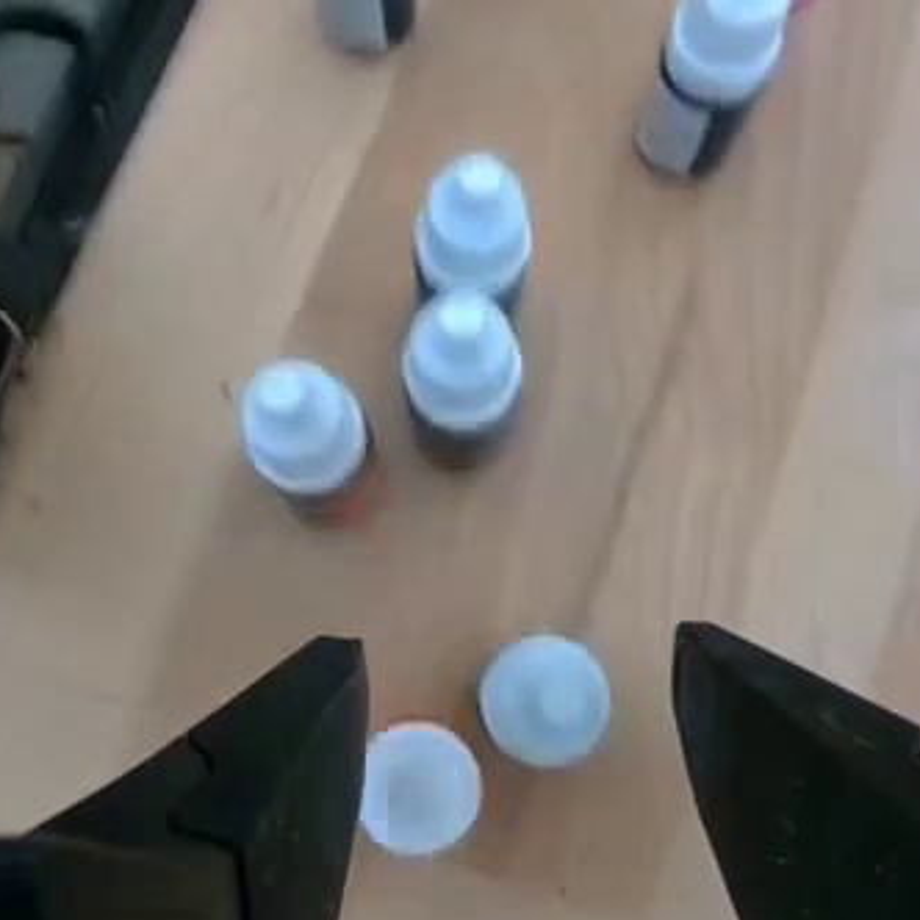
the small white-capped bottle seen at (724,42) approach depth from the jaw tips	6.5 centimetres
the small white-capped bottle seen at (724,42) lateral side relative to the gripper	right
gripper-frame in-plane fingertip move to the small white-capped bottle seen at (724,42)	right by 3.5 centimetres, then up by 7.4 centimetres
